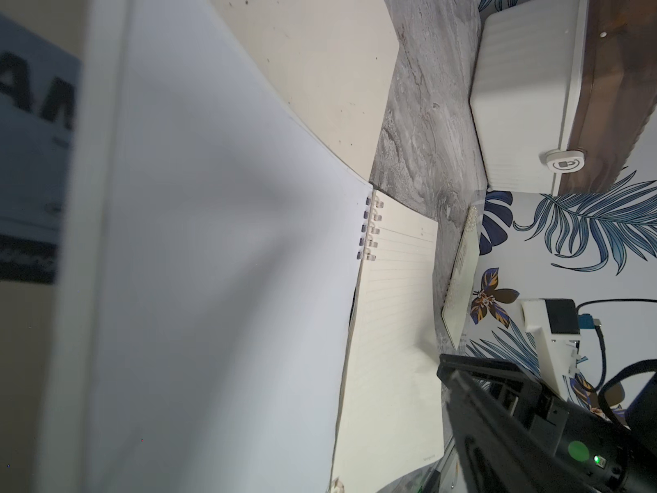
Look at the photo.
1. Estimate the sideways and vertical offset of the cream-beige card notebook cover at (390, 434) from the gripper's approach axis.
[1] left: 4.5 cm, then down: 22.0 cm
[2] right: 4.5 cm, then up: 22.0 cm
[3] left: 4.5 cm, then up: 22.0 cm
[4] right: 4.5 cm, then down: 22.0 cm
4
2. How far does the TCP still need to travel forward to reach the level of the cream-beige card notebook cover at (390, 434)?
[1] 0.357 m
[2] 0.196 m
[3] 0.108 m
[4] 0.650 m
3
